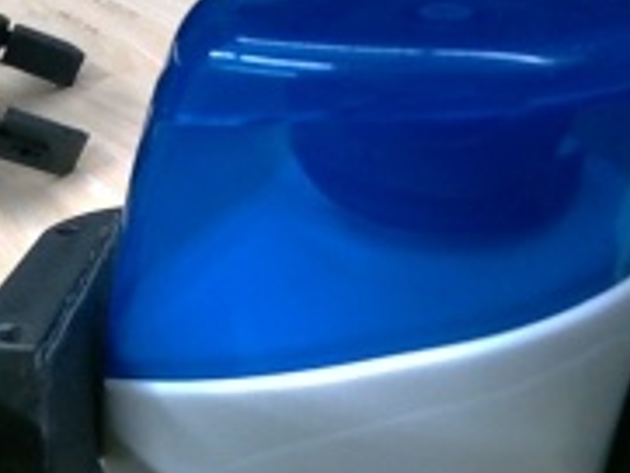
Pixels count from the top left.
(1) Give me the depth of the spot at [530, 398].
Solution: Measured from the camera, the spot at [530, 398] is 0.071 m away.
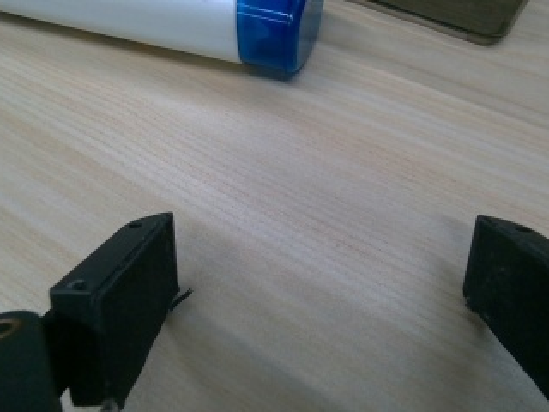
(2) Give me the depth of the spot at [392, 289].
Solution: Measured from the camera, the spot at [392, 289] is 0.102 m away.
